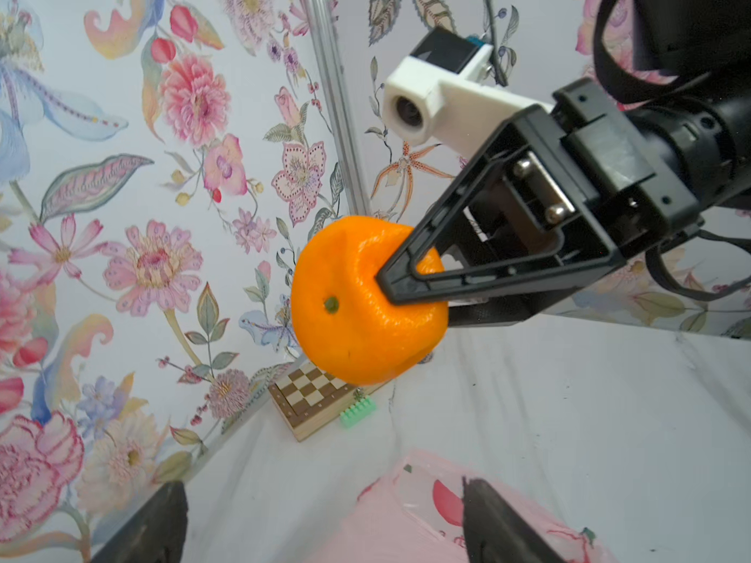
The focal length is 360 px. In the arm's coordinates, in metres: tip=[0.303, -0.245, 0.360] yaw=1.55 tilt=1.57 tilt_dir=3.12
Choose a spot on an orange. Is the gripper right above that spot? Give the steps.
Orange: at (364, 338)
Spot straight below the gripper: below the image
Error right in the image: about 0.017 m
Error up in the image: about 0.063 m
Image right, in the arm's axes = (cos(yaw), sin(yaw)) = (cos(1.55), sin(1.55)) = (0.021, 1.000)
Image up, in the arm's axes = (-sin(yaw), cos(yaw)) = (-1.000, 0.021)
Move = error right * image right + error up * image up = 0.017 * (0.021, 1.000) + 0.063 * (-1.000, 0.021) = (-0.063, 0.018) m
New position = tip + move = (0.303, -0.245) + (-0.063, 0.018) = (0.240, -0.227) m
Distance to move = sqrt((-0.063)^2 + 0.018^2) = 0.066 m
Lined up (within 0.02 m)? 0.066 >= 0.02, so no
